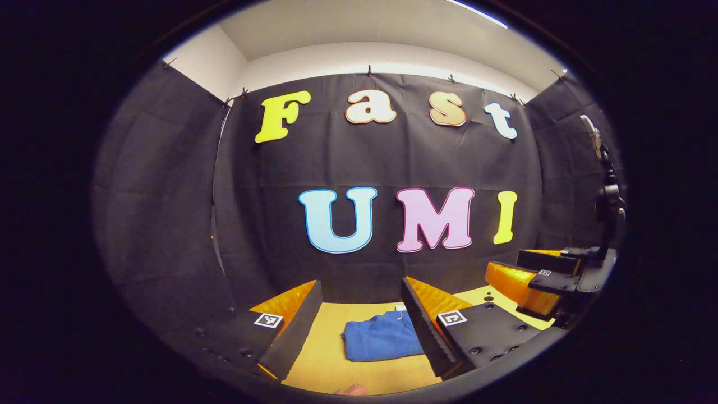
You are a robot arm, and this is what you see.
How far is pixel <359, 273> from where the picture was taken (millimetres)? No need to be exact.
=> ~791 mm
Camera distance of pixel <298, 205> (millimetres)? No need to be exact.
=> ~765 mm
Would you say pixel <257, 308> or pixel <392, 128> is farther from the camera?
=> pixel <392, 128>
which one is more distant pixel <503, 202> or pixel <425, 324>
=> pixel <503, 202>
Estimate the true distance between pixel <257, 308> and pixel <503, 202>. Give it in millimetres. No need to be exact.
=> ~1029 mm
